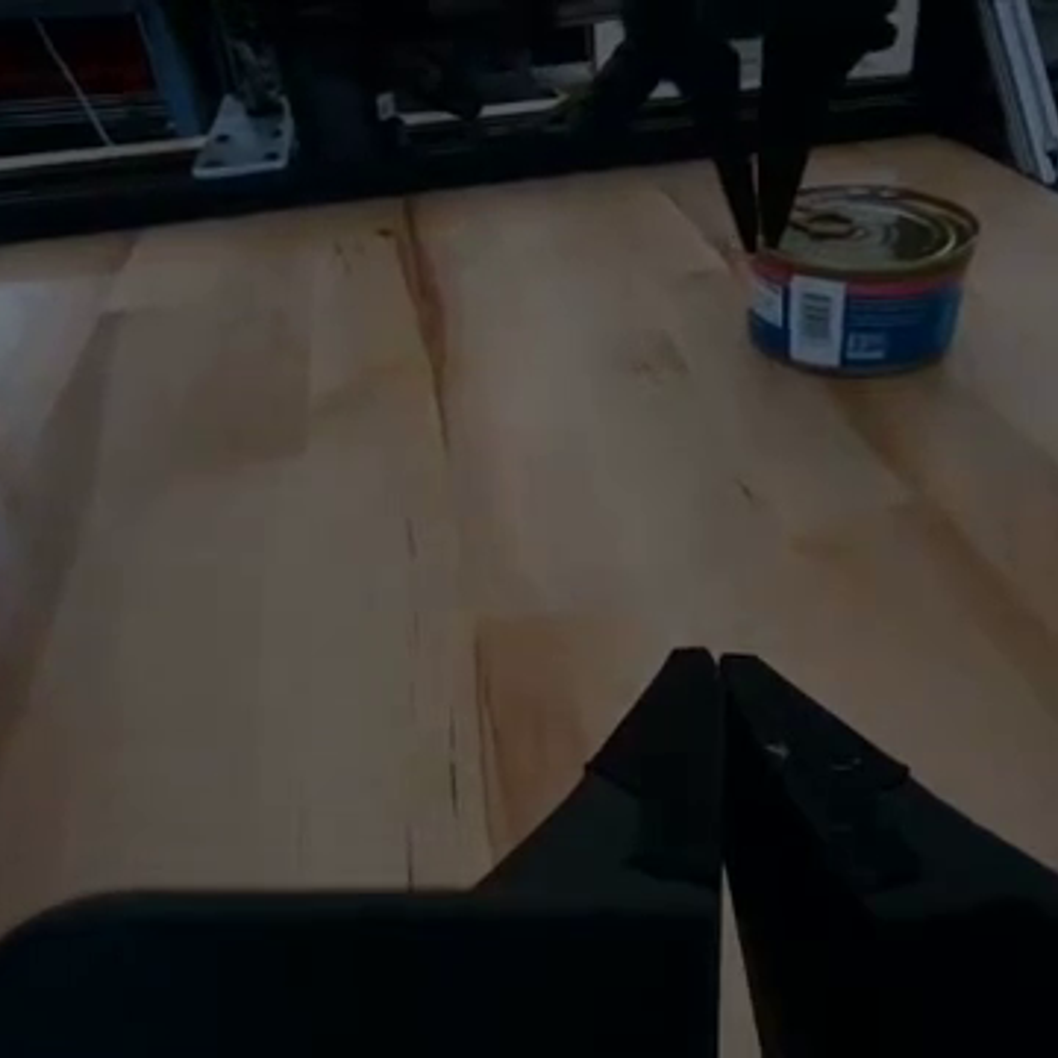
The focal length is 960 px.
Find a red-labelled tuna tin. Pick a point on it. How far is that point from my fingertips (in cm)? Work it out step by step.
Where the fingertips would meet: pixel (735, 704), depth ≈ 11.0 cm
Red-labelled tuna tin: pixel (859, 277), depth ≈ 31.8 cm
Ahead = object depth − fingertip depth = 31.8 − 11.0 = 20.8 cm
Right of the fingertips ≈ 6.1 cm
Down from the fingertips ≈ -10.6 cm
Straight-line distance = √(ahead² + right² + down²) = √(20.8² + 6.1² + (-10.6)²) = 24.1 cm
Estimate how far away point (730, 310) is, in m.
0.386
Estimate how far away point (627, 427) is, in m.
0.317
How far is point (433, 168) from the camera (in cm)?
51.8
